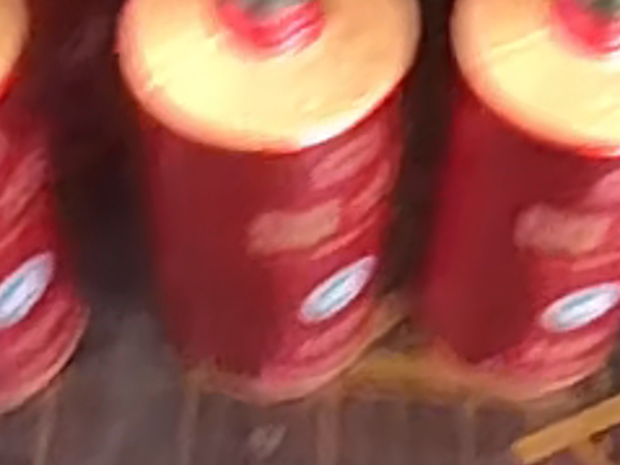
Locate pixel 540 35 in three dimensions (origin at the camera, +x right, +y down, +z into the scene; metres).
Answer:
(0.066, -0.056, 0.424)

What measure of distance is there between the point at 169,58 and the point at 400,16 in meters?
0.07

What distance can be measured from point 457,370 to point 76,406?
143 mm

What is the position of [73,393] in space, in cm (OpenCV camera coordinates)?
(-8.7, 5.9, 55.5)

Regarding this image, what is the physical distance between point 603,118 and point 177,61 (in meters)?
0.12

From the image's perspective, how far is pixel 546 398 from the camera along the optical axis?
563 mm

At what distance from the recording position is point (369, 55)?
0.42m

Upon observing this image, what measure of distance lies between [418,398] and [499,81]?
6.47 inches

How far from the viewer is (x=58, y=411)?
55.4cm

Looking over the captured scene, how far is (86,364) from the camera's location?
559 millimetres

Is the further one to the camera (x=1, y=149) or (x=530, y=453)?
(x=530, y=453)

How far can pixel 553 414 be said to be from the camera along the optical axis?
565 millimetres

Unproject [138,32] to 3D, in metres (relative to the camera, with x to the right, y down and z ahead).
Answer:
(-0.048, -0.057, 0.424)

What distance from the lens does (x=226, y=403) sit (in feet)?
1.80

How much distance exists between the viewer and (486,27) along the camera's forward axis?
43.0 centimetres

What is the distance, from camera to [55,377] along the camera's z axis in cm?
55.8

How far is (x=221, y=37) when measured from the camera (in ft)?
1.38

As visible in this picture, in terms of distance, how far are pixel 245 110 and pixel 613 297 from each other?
0.503 ft
